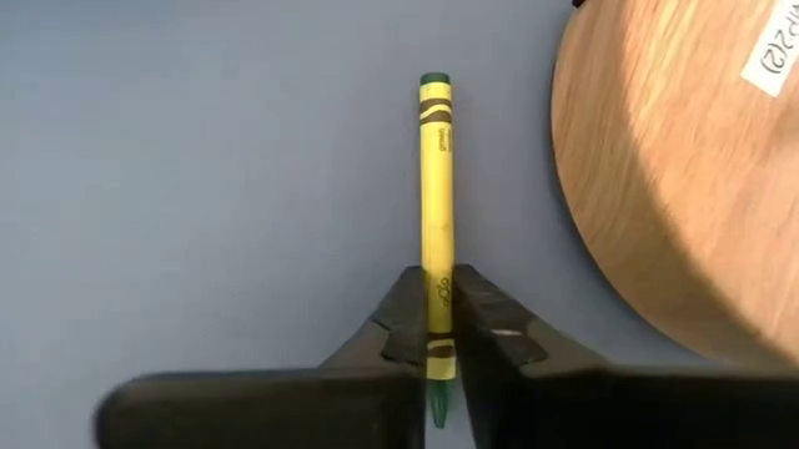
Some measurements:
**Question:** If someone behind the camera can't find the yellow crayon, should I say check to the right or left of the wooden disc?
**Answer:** Left.

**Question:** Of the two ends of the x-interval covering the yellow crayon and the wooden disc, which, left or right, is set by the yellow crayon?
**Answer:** Left.

